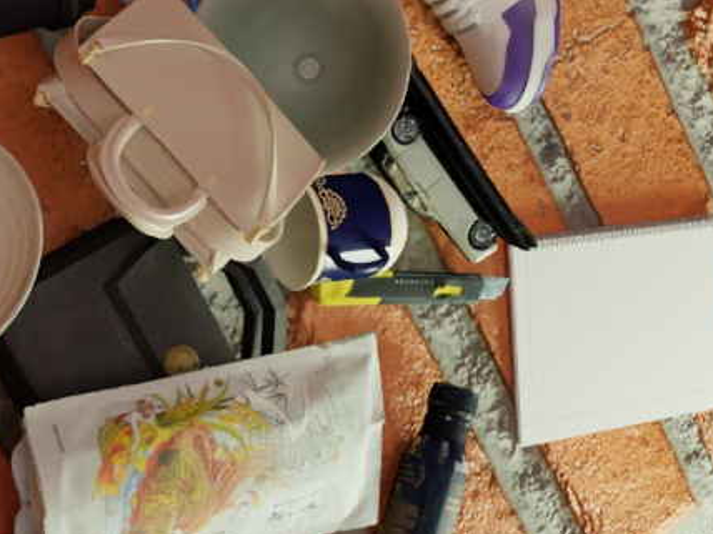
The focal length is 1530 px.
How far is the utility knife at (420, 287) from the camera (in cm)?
122.7
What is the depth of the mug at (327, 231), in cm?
114.4
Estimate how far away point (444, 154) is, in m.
1.169
